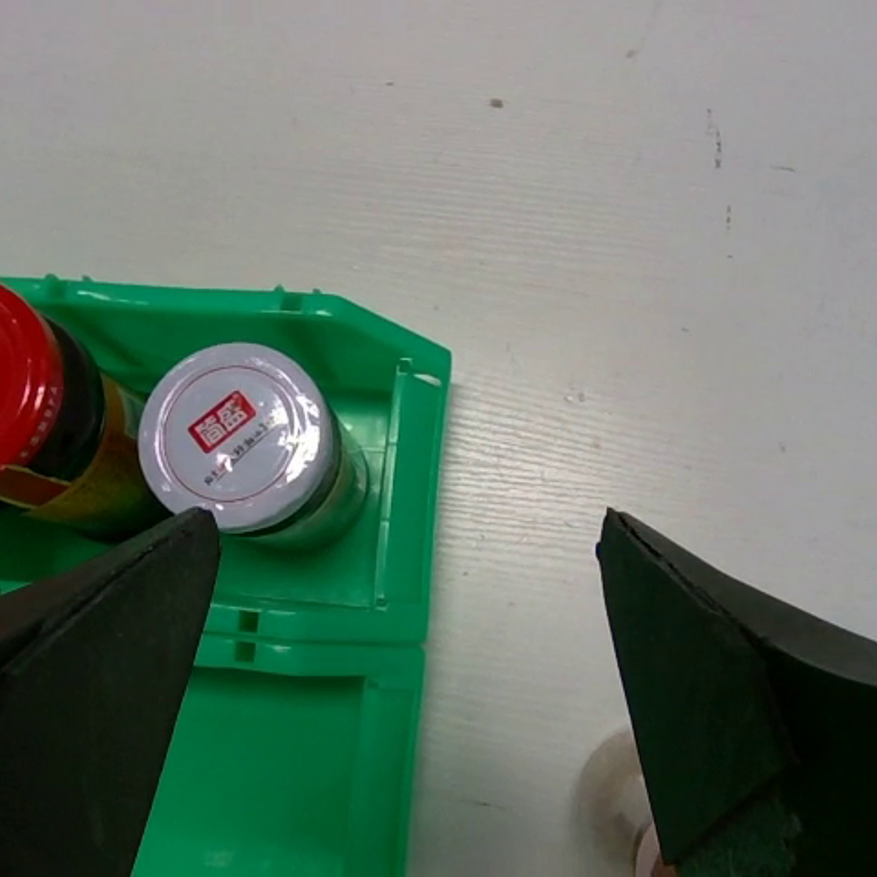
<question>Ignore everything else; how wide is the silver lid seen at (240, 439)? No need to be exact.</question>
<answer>It measures about 6 centimetres.</answer>
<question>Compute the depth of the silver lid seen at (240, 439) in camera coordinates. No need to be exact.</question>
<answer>Around 23 centimetres.</answer>
